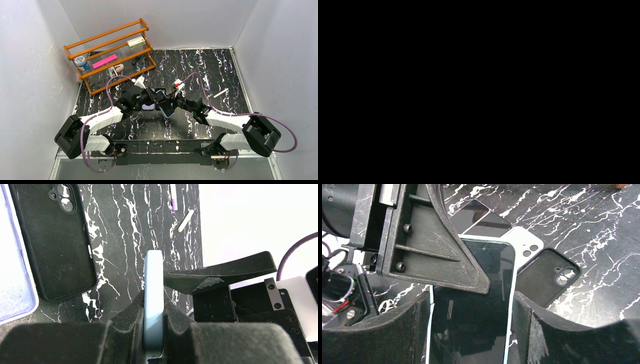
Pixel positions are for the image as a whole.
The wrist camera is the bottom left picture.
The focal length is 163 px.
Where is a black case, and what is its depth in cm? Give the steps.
Position in the image: (56, 240)
Edges: (25, 245), (87, 228)
Size in the image = √((87 - 25)² + (245 - 228)²) = 64 px
True size ≈ 7.8 cm
Depth = focal length × true size / size in the image = 163 × 7.8 / 64 = 19.9 cm
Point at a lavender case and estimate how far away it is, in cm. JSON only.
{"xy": [15, 278], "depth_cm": 16.5}
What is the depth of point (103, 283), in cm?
26.3
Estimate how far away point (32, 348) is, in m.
0.031
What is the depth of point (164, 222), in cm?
41.2
